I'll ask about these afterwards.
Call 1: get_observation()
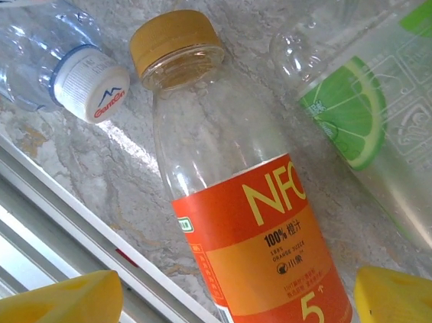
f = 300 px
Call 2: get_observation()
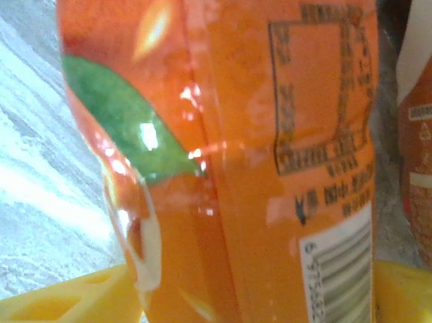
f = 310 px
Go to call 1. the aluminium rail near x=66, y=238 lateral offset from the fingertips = Left by 0.113 m
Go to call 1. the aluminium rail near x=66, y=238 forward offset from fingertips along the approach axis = 0.090 m
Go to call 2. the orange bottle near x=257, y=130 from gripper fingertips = 0.060 m
